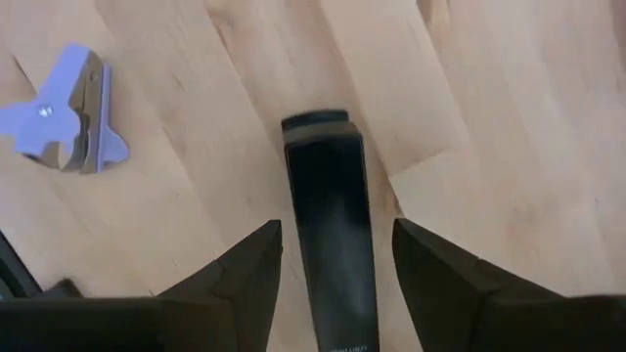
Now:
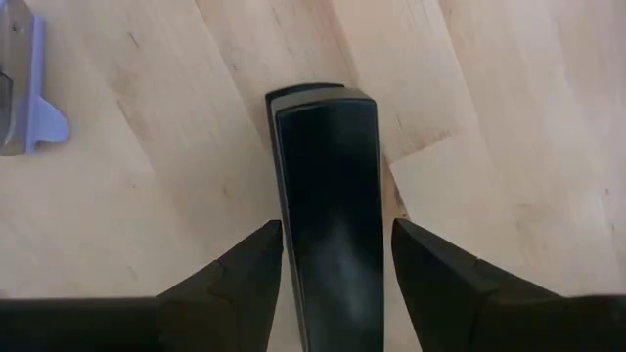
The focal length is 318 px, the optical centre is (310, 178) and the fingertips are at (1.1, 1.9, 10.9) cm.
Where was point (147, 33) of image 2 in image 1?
[186, 74]
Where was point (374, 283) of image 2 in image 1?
[367, 277]
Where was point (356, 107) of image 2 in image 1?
[347, 141]
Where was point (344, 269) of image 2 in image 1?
[342, 265]
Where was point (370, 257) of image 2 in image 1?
[363, 256]
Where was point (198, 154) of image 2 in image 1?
[227, 170]
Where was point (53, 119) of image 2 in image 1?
[116, 144]
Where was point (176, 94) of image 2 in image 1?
[210, 121]
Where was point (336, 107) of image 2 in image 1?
[332, 141]
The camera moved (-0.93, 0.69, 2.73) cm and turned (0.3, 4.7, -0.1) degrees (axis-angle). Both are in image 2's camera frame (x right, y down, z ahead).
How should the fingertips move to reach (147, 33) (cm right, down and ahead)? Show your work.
In image 1: (186, 74)
Lens distortion: small
Without the rotation = (186, 74) rotated by (-0.3, -4.7, 0.1) degrees = (155, 72)
Disparity in y = 72 - 33 = 39 px
Pixels from centre = 72 - 178 = -106 px
Depth = (focal length · move down - pixels from centre · move ahead) / disparity = (318 · 0.69 - (-106) · 2.73) / 39 = (219.42 - (-289.38)) / 39 = 508.8 / 39 = 13.0 cm
Right of the camera ≈ -6.8 cm
Down from the camera ≈ -6.0 cm
Offset = (right, down, depth) - fingertips = (-6.8, -6.0, 13.0) - (1.1, 1.9, 10.9) = (-7.9, -7.9, 2.1) cm
Would closing now pinch that exact spot? no
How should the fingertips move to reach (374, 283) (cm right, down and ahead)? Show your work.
In image 1: (367, 277)
Lens distortion: small
Without the rotation = (367, 277) rotated by (-0.3, -4.7, 0.1) degrees = (340, 278)
Disparity in x = 340 - 374 = -34 px
Pixels from centre = 340 - 310 = 30 px
Depth = (focal length · move right - pixels from centre · move ahead) / disparity = (318 · (-0.93) - 30 · 2.73) / (-34) = (-295.74 - 81.9) / (-34) = -377.64 / (-34) = 11.1 cm
Right of the camera = (x - centre x) · depth / focal length = (374 - 310) · 11.1 / 318 = 2.2 cm
Down from the camera = (y - centre y) · depth / focal length = (283 - 178) · 11.1 / 318 = 3.7 cm
Offset = (right, down, depth) - fingertips = (2.2, 3.7, 11.1) - (1.1, 1.9, 10.9) = (1.1, 1.8, 0.2) cm
Would closing now pinch that exact spot? maybe
